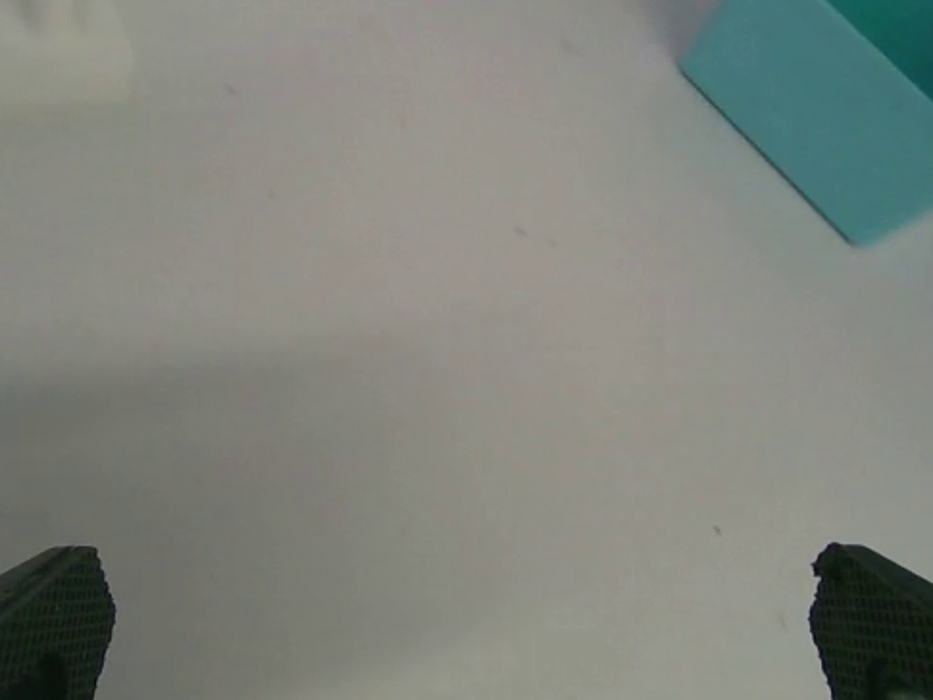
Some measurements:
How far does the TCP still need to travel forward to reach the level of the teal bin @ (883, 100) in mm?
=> 255 mm
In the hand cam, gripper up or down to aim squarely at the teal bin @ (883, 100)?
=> Up
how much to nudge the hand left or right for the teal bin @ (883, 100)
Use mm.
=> Right: 183 mm
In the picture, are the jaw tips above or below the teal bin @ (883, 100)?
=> Below
